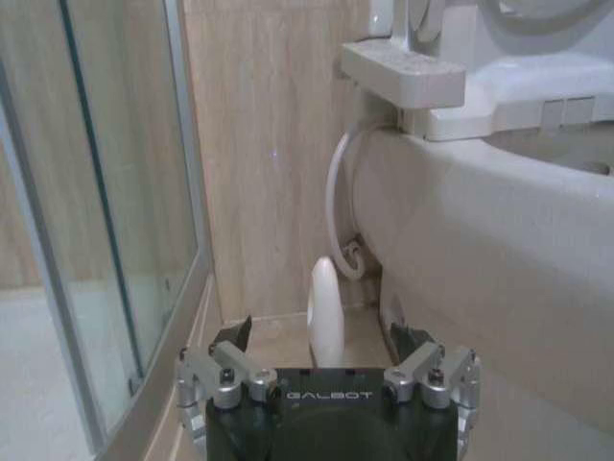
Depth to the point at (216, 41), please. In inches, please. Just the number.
25.5
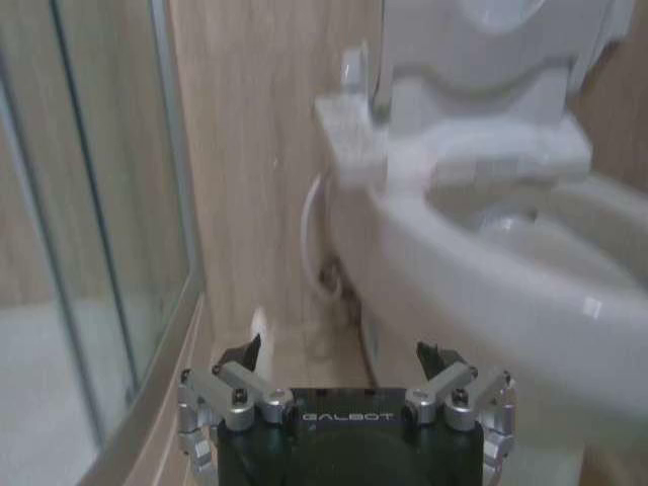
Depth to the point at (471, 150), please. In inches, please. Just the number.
20.9
